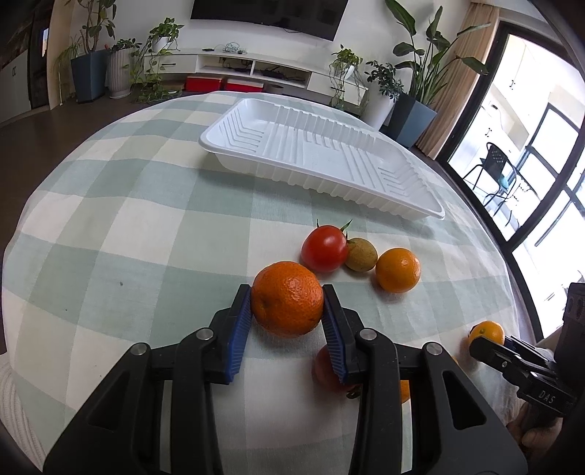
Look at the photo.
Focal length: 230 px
> Which one is farther, camera-wise: the white ribbed tray at pixel (366, 197) or the small orange at pixel (397, 269)?
the white ribbed tray
> What's the spatial distance between the white ribbed tray at pixel (366, 197) and the red tomato at pixel (324, 249)?
around 9.4 centimetres
> Checking: how far is the spot at (260, 53) from my camera right now?
around 162.0 centimetres
> camera distance: the spot at (397, 213) less than the small brownish fruit at pixel (361, 254)?
no
> what is distance between the small orange at pixel (397, 269) and the spot at (469, 288)
around 14.6 centimetres
> What's the depth to the red tomato at pixel (324, 249)?
around 15.1 centimetres
> Where along the depth axis is the spot at (147, 218), counting from the camera?
around 15.3 centimetres
